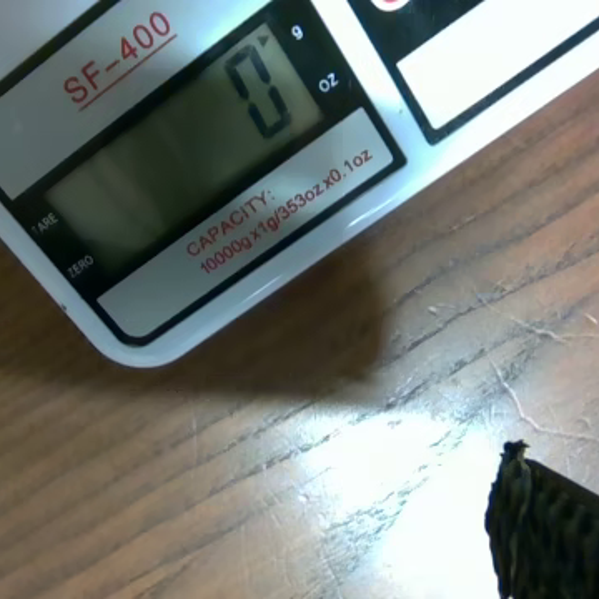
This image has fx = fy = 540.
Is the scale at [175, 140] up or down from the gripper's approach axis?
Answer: up
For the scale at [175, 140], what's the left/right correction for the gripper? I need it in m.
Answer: 0.011 to the left
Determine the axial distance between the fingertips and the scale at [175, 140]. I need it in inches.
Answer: 1.3
